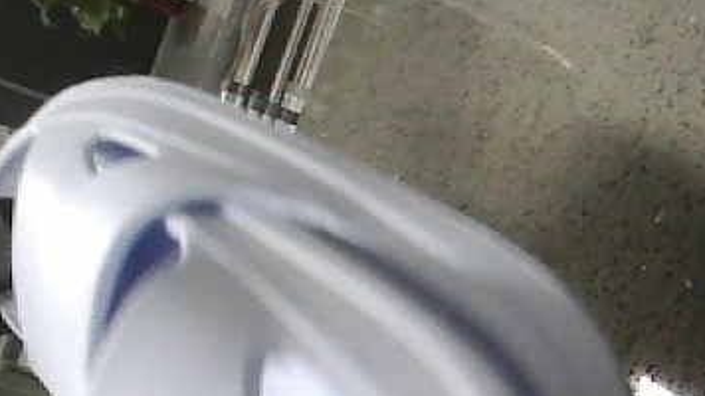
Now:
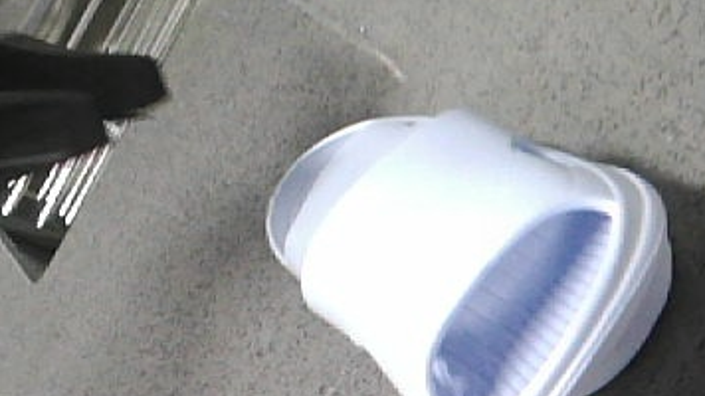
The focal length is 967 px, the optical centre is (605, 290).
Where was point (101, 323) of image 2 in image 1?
hidden
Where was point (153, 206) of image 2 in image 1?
hidden
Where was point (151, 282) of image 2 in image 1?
hidden
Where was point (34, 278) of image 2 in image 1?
hidden
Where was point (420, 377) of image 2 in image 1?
out of view
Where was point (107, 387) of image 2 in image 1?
out of view
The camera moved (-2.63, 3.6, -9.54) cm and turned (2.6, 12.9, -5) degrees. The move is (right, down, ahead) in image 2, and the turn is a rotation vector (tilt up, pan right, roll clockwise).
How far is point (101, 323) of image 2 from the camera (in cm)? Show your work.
Match in image 1: hidden, so can't triangulate
Estimated depth ≈ 68.0 cm
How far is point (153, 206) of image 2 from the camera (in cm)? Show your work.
Match in image 1: hidden, so can't triangulate
Estimated depth ≈ 70.7 cm
